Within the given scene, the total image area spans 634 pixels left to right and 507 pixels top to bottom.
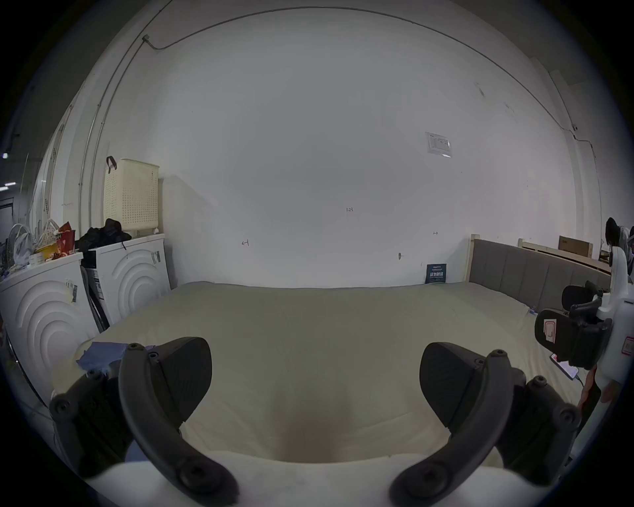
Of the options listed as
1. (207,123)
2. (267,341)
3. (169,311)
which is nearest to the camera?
(267,341)

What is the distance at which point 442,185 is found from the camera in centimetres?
104.5

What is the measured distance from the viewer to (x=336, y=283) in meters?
1.154

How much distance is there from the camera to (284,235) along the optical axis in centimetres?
110.4

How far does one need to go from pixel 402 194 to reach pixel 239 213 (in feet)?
3.359

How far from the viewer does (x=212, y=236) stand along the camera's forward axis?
3.631 feet

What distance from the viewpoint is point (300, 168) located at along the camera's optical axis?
1.032 meters

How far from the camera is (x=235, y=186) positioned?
1.049 meters

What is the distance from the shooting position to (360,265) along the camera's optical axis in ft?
3.731

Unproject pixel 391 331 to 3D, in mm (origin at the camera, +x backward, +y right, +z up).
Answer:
(-613, 270, -283)

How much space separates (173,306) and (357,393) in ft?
2.937

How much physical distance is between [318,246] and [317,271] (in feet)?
0.507

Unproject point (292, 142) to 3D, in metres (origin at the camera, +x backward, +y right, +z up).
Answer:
(-1.000, -0.153, 0.677)

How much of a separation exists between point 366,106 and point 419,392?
1.445 metres

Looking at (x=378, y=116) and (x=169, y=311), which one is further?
(x=378, y=116)

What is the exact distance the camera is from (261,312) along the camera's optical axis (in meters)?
0.775

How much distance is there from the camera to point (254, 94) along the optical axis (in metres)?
0.917

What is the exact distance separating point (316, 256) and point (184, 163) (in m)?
1.150

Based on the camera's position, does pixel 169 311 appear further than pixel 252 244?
No

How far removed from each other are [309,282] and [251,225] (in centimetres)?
50.2

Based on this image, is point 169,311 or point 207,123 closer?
point 169,311

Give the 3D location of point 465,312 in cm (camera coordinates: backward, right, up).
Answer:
(-66.4, 68.3, -27.0)

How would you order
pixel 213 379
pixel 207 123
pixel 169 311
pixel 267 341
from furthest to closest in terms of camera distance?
pixel 207 123 → pixel 169 311 → pixel 267 341 → pixel 213 379
